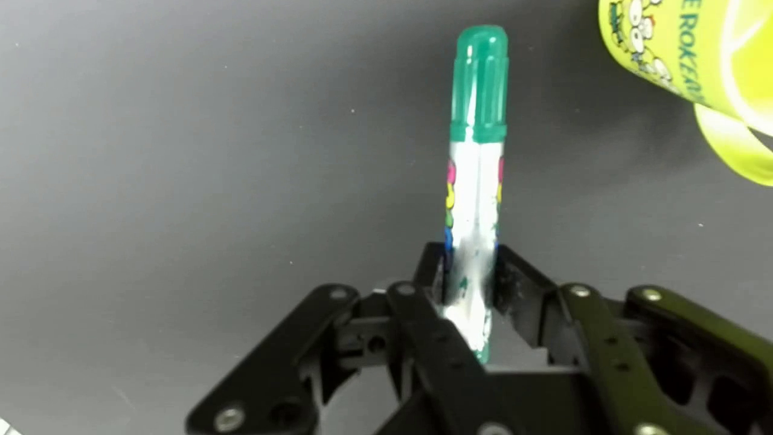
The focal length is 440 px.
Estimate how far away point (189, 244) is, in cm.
28.7
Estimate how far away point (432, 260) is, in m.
0.15
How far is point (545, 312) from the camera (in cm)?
11.7
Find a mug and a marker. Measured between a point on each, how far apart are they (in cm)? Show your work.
Mug: at (671, 54), depth: about 16.1 cm
Marker: at (477, 174), depth: about 14.8 cm
Difference across the image: about 8.6 cm
Depth difference = 16.1 - 14.8 = 1.3 cm
Distance = sqrt(difference across the image^2 + depth difference^2) = sqrt(8.6^2 + 1.3^2) = 8.7 cm
